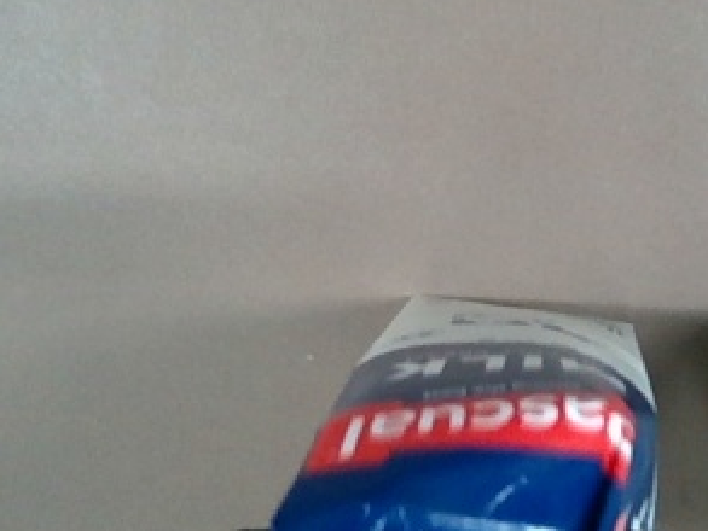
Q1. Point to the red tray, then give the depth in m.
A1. I'd need a view that shows the red tray, and this one doesn't.

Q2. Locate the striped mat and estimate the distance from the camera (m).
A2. I don't see a striped mat.

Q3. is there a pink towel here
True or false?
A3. False

